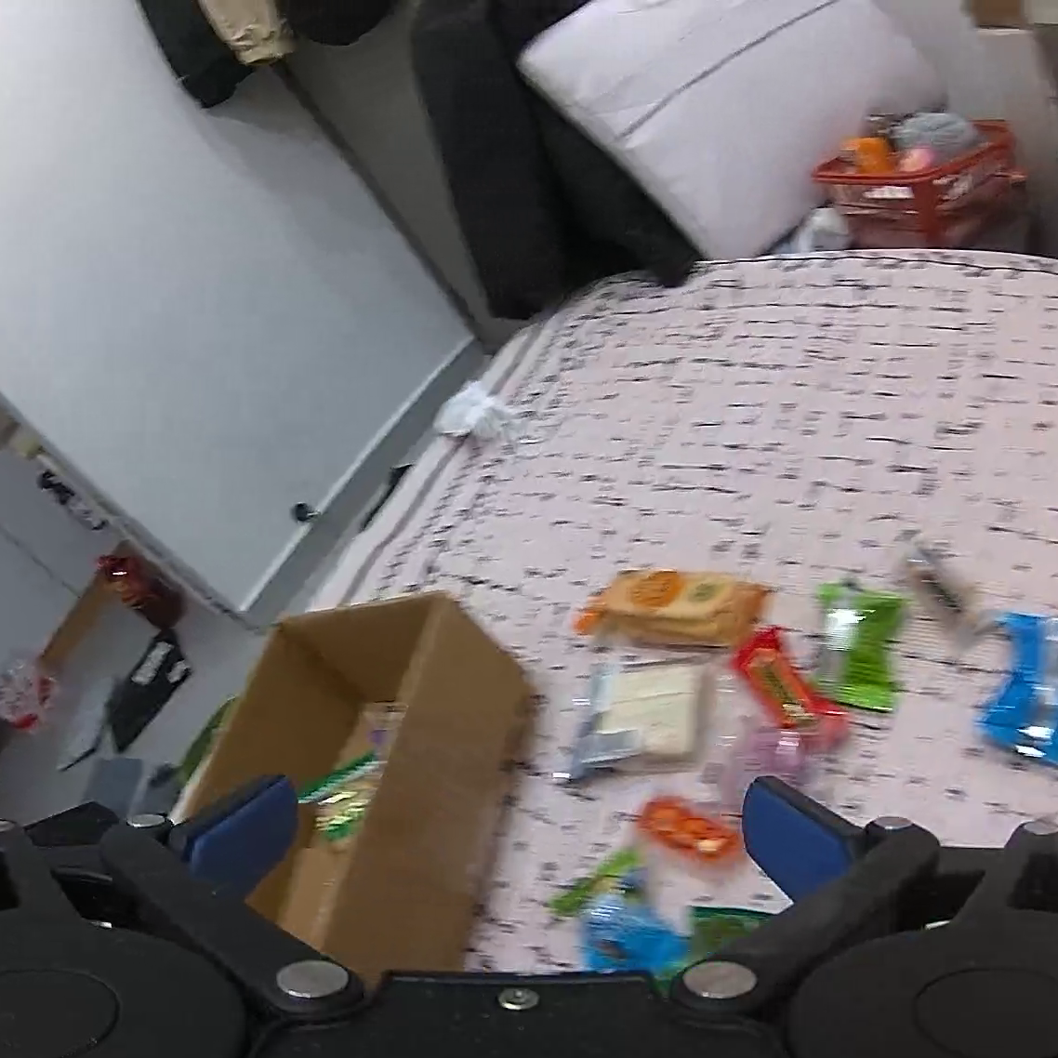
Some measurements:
Between the red bar and the blue packet seen at (1037, 688), the one lying at greater depth is the red bar.
The direct distance between the green packet seen at (855, 641) and the blue packet seen at (1037, 688) works out to nine centimetres.
The orange cracker pack is roughly four centimetres across.
The z-distance from the camera to the red basket is thirty-nine centimetres.
Of the orange cracker pack and the green packet seen at (855, 641), the one in front from the camera's view is the green packet.
